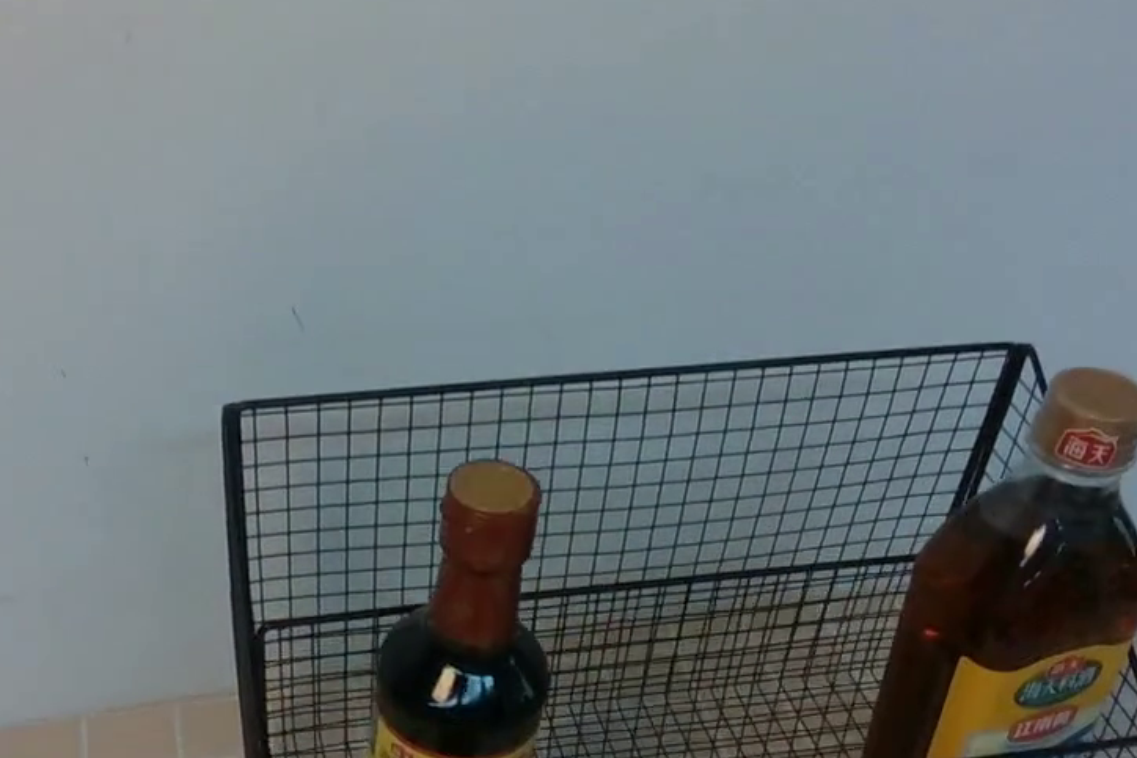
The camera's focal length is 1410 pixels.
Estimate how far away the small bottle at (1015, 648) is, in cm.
53.7
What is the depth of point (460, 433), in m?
0.69
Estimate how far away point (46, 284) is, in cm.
58.2
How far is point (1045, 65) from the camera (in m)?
0.64
